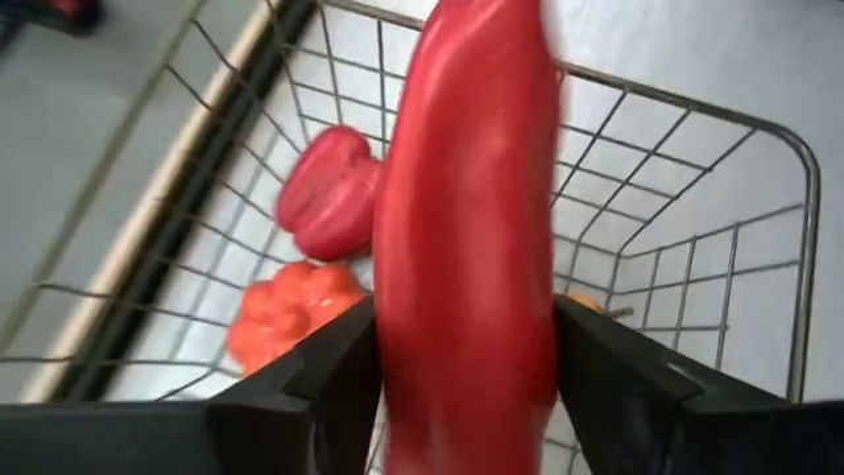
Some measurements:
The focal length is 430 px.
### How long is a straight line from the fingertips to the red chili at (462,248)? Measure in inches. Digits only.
1.2

